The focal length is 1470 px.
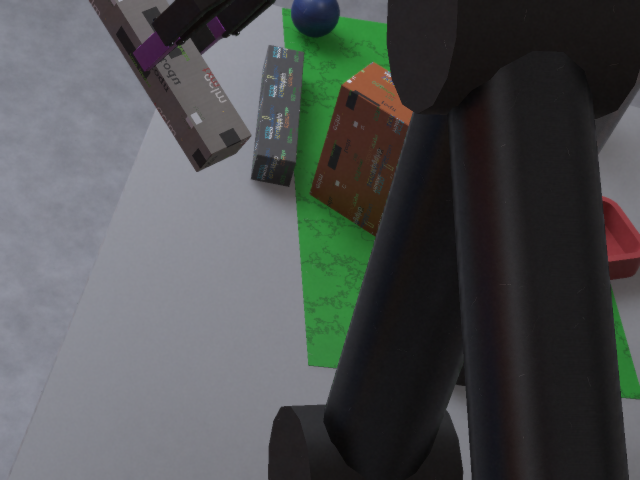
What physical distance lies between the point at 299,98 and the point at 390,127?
0.648ft

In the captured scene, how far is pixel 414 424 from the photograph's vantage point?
100.9 centimetres

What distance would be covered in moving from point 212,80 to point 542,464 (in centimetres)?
55.4

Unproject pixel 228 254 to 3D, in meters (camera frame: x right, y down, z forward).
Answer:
(-0.092, 0.015, 1.481)

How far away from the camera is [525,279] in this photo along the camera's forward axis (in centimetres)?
77.4

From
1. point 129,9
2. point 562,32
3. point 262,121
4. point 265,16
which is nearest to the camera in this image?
point 562,32

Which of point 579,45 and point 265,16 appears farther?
point 265,16

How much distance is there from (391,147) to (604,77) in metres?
0.652

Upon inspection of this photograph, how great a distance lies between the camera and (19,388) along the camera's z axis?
8.072 ft

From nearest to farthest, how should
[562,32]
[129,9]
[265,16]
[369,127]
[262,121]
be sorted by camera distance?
1. [562,32]
2. [129,9]
3. [369,127]
4. [262,121]
5. [265,16]

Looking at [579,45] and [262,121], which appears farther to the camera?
[262,121]

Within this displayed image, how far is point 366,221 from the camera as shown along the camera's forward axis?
154.4 cm

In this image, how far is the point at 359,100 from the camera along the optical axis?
1469mm

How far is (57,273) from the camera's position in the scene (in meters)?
2.668

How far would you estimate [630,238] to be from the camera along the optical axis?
1604mm

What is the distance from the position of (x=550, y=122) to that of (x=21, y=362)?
1.837 meters

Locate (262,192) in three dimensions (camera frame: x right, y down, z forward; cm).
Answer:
(-6.1, -5.0, 156.0)

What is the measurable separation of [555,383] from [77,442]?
2.032 ft

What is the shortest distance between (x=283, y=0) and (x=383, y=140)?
6.703 feet

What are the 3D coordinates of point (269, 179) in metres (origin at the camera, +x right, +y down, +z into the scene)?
(-0.054, -0.064, 1.568)

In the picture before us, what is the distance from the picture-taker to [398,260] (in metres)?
0.932

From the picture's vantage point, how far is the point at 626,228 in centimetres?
160.9
